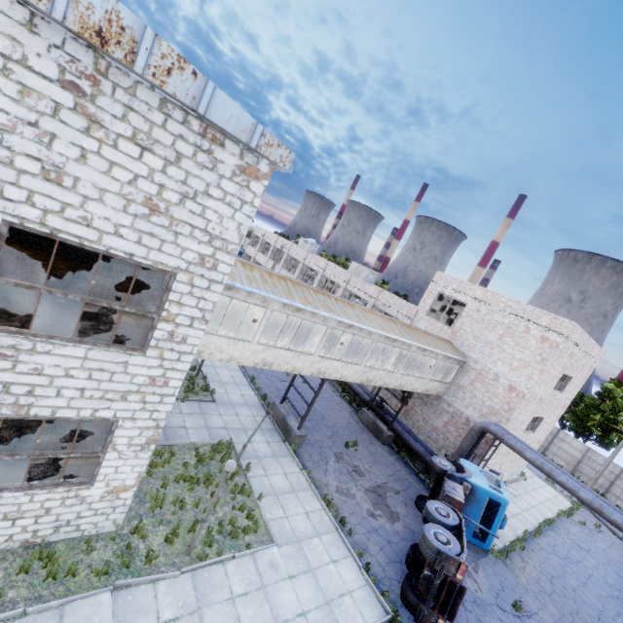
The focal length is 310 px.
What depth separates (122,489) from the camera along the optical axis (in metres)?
8.57

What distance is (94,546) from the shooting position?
846 cm

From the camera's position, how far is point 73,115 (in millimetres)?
5129

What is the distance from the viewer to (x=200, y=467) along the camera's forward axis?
12.5 meters

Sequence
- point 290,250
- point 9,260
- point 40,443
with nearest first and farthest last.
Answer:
point 40,443
point 9,260
point 290,250

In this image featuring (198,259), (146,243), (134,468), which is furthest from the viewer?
(134,468)

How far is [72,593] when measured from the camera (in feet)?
24.3

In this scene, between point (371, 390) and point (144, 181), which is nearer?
point (144, 181)

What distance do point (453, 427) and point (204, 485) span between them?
655 inches

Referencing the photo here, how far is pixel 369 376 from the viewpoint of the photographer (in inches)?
655

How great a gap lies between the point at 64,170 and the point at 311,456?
1557cm

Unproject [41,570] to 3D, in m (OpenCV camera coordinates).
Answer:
(-6.52, 6.27, 7.52)

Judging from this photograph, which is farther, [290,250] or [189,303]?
[290,250]

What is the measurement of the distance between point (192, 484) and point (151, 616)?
3.92 m

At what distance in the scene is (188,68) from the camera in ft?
17.7

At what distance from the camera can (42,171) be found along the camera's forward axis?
5.21 metres

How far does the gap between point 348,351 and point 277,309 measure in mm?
9561

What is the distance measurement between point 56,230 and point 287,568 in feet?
38.3

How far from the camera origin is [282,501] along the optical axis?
12805 mm

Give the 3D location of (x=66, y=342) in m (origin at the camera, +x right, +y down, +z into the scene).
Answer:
(-5.08, 0.64, 6.46)

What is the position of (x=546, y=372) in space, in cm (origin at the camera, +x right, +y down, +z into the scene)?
(1412, 365, 1870)

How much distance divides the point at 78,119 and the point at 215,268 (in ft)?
11.4

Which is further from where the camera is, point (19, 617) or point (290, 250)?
point (290, 250)
